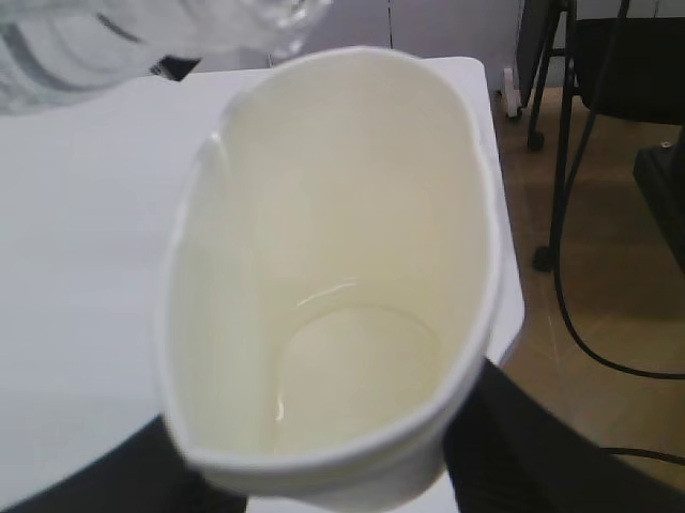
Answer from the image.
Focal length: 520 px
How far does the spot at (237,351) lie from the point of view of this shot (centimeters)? 11.0 centimeters
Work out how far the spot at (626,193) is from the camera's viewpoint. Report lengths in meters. 1.700 meters
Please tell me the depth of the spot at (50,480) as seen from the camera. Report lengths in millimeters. 284 millimeters
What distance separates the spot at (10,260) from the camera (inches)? 17.1 inches
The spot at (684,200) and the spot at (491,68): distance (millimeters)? 2005 millimeters
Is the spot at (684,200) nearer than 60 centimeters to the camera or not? Yep
